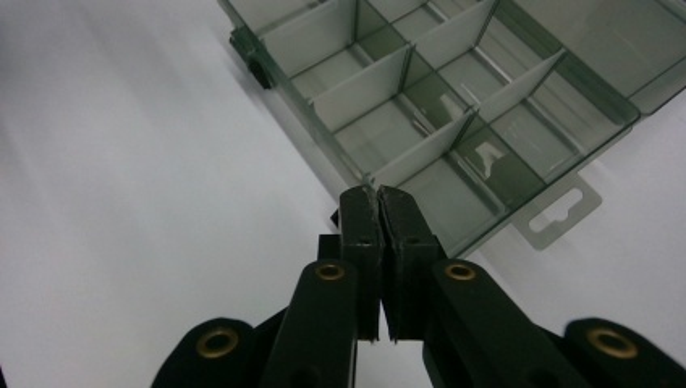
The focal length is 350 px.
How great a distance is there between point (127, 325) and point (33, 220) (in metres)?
0.083

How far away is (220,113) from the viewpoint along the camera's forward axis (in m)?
0.214

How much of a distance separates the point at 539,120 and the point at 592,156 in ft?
0.182

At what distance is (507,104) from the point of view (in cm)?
19.6

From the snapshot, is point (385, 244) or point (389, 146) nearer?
point (385, 244)

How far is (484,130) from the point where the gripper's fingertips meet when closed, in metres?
0.088

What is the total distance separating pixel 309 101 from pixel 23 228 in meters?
0.171

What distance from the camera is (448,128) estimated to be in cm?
16.3

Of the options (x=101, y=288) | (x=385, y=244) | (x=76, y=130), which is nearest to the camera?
(x=385, y=244)

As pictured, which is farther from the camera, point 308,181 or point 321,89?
point 321,89

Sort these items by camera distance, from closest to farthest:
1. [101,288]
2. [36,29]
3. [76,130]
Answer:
1. [101,288]
2. [76,130]
3. [36,29]

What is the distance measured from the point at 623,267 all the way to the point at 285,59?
0.215 m

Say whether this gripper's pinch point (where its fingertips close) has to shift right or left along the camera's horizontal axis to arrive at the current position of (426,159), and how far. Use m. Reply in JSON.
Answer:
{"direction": "right", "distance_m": 0.036}

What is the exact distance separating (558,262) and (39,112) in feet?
1.027

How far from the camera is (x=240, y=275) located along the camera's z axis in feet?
0.590

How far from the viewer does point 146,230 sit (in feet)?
0.618

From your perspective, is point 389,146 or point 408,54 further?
point 389,146

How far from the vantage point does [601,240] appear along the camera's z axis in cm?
18.5

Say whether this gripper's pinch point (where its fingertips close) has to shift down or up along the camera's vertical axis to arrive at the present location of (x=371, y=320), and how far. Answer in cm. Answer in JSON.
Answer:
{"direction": "down", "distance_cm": 2.0}

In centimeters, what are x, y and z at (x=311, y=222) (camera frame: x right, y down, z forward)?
(-1.6, 1.5, 18.9)

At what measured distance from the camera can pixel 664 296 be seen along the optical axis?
0.575 feet

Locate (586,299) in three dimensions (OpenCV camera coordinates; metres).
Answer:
(0.123, 0.053, 0.175)

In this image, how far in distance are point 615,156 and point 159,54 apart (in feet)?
0.950

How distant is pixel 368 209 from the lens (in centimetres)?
8.9

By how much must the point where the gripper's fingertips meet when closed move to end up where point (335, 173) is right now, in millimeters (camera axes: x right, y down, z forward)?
(-12, -20, 87)

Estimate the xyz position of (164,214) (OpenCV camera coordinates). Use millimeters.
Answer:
(-97, 11, 191)

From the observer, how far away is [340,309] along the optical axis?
6.1 centimetres
